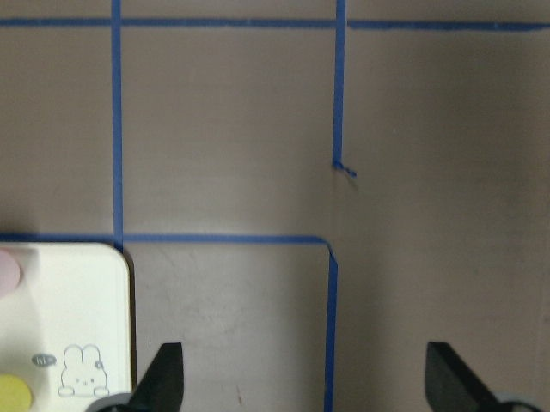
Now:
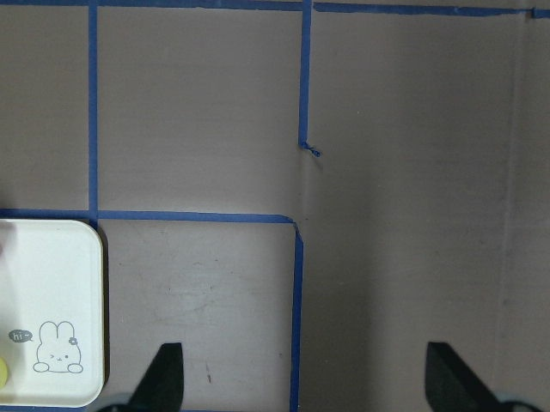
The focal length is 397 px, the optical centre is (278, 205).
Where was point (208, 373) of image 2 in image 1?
[239, 396]
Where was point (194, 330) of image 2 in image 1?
[224, 353]
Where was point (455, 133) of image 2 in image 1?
[496, 148]
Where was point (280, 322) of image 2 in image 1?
[313, 344]
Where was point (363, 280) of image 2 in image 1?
[398, 300]
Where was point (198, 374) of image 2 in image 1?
[228, 397]
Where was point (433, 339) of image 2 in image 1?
[470, 359]
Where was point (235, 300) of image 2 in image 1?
[267, 323]
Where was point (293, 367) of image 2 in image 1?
[326, 389]
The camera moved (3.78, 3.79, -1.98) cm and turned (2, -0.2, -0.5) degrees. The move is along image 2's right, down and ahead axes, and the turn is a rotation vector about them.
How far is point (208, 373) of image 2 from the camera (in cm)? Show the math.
Same point in image 1: (239, 396)
Lens distortion: small
With the camera's turn undone = (239, 396) rotated by (-2, 0.2, 0.5) degrees = (238, 413)
Shift in y = 413 - 373 = 40 px
Pixels from centre = 413 - 205 = 208 px
Depth = (focal length × move down - pixels from centre × move ahead) / shift = (397 × 3.79 - 208 × (-1.98)) / 40 = (1504.63 - (-411.84)) / 40 = 1916.47 / 40 = 47.9 cm
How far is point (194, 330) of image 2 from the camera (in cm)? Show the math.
Same point in image 1: (224, 353)
Lens distortion: small
With the camera's turn undone = (224, 353) rotated by (-2, 0.2, 0.5) degrees = (223, 368)
Shift in y = 368 - 330 = 38 px
Pixels from centre = 368 - 205 = 163 px
Depth = (focal length × move down - pixels from centre × move ahead) / shift = (397 × 3.79 - 163 × (-1.98)) / 38 = (1504.63 - (-322.74)) / 38 = 1827.37 / 38 = 48.1 cm
